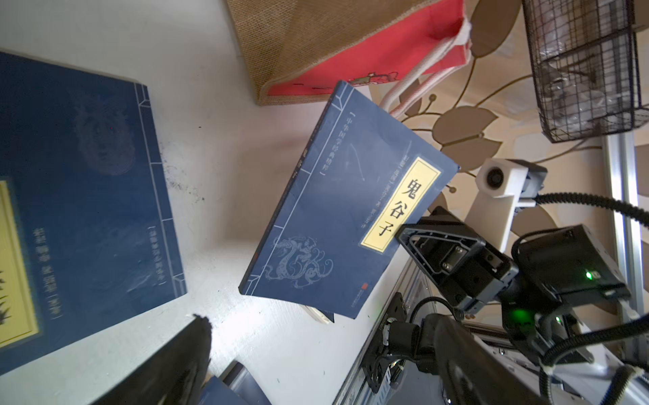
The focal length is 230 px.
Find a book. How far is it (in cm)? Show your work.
Location: (368, 179)
Endpoints: (278, 298), (400, 122)
Span in the image = √((400 - 278)² + (298 - 122)²) = 214 px
Actual span ≈ 18.6 cm
Depth = focal length · actual span / span in the image = 230 · 18.6 / 214 = 20.0 cm
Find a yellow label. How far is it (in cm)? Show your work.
Location: (417, 180)
Endpoints: (369, 247), (429, 164)
Span in the image = √((429 - 369)² + (247 - 164)²) = 102 px
Actual span ≈ 9.7 cm
Depth = focal length · actual span / span in the image = 230 · 9.7 / 102 = 21.9 cm
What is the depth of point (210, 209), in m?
0.24
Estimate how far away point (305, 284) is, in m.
0.22
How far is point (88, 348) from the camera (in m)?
0.17
